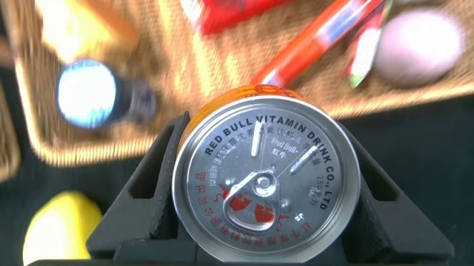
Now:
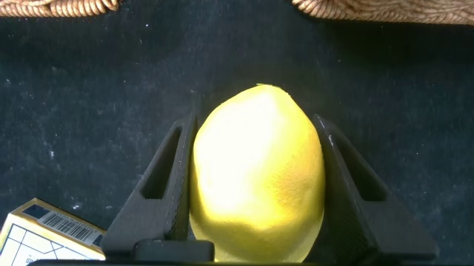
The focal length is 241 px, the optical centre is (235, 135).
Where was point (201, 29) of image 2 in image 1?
[52, 173]
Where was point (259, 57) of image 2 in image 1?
[81, 178]
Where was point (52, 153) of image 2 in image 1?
out of view
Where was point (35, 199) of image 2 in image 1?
out of view
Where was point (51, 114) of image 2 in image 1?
out of view
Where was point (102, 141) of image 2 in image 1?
[18, 234]
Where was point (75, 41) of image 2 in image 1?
out of view
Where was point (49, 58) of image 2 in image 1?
out of view
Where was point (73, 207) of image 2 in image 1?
out of view
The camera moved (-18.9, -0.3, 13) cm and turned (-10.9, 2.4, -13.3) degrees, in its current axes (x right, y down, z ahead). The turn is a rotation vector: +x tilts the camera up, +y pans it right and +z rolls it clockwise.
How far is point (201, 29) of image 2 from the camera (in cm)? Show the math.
Match in image 1: (52, 173)
Lens distortion: small
Without the rotation = (52, 173) rotated by (10.9, -2.4, 13.3) degrees = (36, 82)
Shift in x = 36 - 201 = -165 px
Pixels from centre = 36 - 235 = -199 px
Depth = (focal length × move right - pixels from centre × move ahead) / shift = (241 × (-18.9) - (-199) × 13) / (-165) = (-4554.9 - (-2587)) / (-165) = -1967.9 / (-165) = 11.9 cm
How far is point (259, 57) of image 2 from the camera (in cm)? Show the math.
Match in image 1: (81, 178)
Lens distortion: small
Without the rotation = (81, 178) rotated by (10.9, -2.4, 13.3) degrees = (66, 94)
Shift in x = 66 - 259 = -193 px
Pixels from centre = 66 - 235 = -169 px
Depth = (focal length × move right - pixels from centre × move ahead) / shift = (241 × (-18.9) - (-169) × 13) / (-193) = (-4554.9 - (-2197)) / (-193) = -2357.9 / (-193) = 12.2 cm
